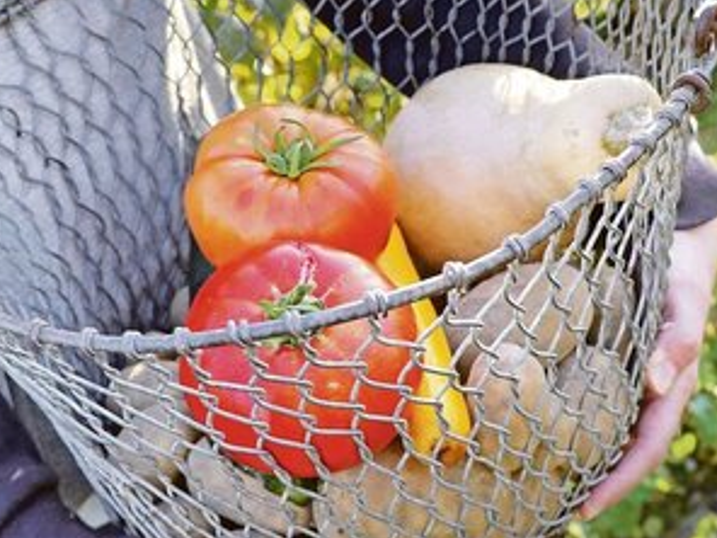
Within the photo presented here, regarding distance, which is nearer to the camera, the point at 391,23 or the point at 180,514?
the point at 180,514

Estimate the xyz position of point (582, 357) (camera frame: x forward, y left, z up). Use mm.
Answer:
(802, -117, -46)

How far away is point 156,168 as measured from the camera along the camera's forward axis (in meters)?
1.05

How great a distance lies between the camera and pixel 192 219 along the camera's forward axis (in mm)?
927

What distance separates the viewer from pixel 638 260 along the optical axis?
2.83 ft

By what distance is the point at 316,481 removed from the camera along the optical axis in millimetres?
793

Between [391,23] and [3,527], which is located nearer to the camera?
[3,527]

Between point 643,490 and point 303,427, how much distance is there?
1262 mm

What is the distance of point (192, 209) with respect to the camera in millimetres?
927

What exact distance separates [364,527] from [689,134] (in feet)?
0.95

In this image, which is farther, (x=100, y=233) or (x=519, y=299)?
(x=100, y=233)

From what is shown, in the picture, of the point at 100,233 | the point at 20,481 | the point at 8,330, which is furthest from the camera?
the point at 100,233

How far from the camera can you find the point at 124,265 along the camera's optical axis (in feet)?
3.33

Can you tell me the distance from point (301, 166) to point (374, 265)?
9 cm

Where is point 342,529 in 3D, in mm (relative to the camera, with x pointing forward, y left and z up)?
(766, 8, -128)

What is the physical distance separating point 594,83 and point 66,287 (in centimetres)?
34

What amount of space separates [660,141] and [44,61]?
0.44 meters

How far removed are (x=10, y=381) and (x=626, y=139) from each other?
41 cm

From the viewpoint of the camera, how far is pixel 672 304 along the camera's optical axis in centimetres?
93

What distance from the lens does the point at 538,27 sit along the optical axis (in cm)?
106

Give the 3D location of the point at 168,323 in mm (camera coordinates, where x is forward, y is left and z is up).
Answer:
(1042, 127, -36)

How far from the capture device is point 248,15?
5.54ft

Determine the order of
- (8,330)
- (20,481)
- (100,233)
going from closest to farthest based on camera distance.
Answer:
(8,330) < (20,481) < (100,233)
